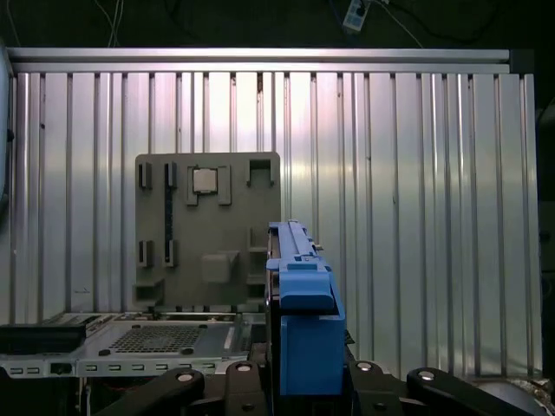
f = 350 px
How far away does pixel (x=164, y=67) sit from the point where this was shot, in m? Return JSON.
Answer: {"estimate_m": 0.508}
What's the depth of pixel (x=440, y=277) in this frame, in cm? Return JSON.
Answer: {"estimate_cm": 51.0}
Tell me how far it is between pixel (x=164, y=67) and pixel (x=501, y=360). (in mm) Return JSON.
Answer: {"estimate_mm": 667}
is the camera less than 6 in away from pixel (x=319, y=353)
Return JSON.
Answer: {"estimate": true}
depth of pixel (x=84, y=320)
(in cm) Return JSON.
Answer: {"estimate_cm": 45.0}
